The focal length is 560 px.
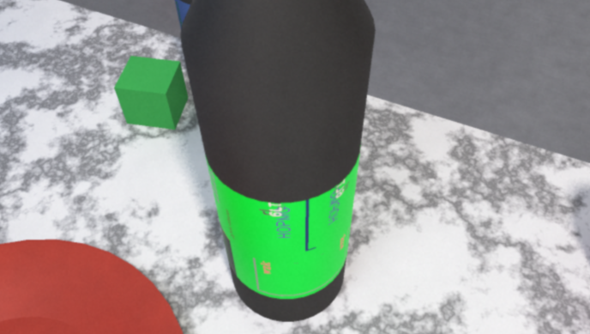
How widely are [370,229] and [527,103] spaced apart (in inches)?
60.61

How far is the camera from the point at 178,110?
20.88 inches

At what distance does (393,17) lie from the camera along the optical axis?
2.091 m

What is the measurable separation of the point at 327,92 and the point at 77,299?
0.282m

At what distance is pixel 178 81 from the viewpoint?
20.46 inches

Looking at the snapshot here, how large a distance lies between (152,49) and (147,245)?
0.242 m

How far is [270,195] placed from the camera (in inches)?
11.17

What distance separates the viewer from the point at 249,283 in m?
0.378

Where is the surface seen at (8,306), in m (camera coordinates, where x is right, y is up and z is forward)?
(-0.214, -0.104, 0.413)

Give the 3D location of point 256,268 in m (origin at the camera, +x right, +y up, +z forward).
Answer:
(-0.024, -0.064, 0.353)

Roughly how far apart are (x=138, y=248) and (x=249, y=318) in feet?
0.359

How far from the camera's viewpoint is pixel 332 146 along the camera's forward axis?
26.5cm

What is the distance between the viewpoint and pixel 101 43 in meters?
0.606

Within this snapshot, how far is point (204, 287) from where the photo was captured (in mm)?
429

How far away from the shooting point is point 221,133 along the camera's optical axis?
10.20 inches

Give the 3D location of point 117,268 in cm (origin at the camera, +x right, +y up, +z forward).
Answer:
(-13.2, -7.5, 41.5)
